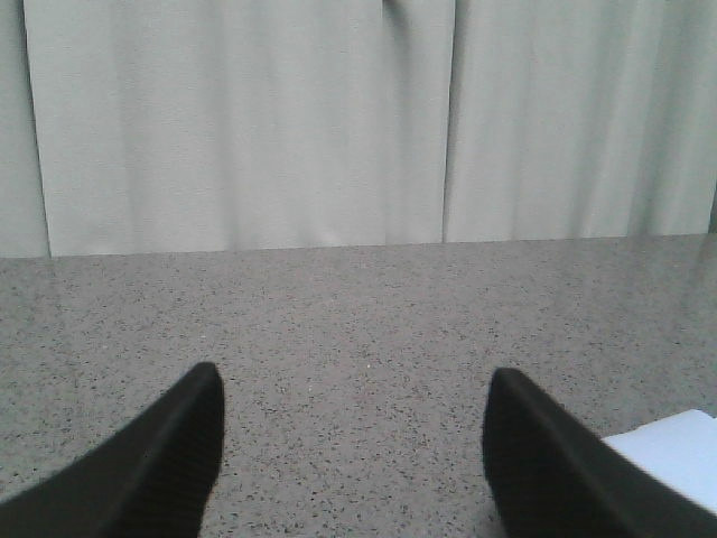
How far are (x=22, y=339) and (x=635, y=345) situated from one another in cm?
49.1

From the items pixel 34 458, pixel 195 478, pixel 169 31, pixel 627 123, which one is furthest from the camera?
pixel 627 123

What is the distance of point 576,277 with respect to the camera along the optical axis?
1.952 ft

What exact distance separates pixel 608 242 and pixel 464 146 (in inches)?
9.31

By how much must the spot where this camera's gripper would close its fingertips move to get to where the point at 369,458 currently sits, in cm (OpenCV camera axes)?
(0.6, 9.2, 21.1)

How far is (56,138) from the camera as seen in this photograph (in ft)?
1.761

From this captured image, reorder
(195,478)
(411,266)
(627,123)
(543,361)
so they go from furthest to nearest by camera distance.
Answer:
(627,123) > (411,266) > (543,361) > (195,478)

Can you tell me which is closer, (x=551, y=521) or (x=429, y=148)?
(x=551, y=521)

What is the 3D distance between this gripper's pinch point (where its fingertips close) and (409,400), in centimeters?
27.6

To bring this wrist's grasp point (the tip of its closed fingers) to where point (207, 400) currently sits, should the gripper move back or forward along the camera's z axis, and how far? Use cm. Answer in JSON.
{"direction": "back", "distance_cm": 1.7}

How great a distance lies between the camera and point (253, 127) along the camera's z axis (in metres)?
0.597

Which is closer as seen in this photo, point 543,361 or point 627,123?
point 543,361

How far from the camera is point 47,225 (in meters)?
0.566

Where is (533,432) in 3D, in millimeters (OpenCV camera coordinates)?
(29, 30, 91)

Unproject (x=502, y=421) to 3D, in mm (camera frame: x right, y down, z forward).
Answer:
(27, 33, 105)

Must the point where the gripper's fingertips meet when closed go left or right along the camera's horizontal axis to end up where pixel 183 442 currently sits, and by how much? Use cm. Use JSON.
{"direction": "left", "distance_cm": 2.8}

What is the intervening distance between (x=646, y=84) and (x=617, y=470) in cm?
70.1

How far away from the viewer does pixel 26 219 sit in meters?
0.560

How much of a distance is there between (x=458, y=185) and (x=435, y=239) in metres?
0.072

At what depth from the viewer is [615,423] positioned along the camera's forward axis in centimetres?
37.0

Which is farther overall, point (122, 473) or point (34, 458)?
point (34, 458)

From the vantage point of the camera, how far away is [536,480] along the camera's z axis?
3.54 inches

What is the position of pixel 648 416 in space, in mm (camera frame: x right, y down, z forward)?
(196, 115, 378)

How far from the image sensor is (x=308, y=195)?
0.630m

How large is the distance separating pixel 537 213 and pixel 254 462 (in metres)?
0.529

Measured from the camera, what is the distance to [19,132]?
1.744ft

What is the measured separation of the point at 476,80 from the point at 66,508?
0.609 meters
